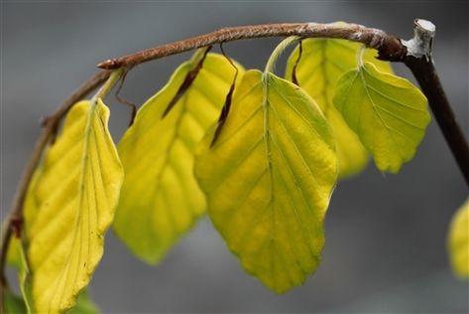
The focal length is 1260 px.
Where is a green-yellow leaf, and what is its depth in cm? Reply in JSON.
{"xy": [270, 179], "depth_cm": 36.9}
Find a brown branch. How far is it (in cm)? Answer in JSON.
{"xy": [265, 31], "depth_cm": 34.4}
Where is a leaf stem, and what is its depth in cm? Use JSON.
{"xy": [110, 83], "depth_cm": 35.6}
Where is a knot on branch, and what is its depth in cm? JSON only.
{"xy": [420, 39], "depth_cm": 36.1}
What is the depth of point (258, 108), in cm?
36.4
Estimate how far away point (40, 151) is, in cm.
39.7
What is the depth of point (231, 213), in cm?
38.4
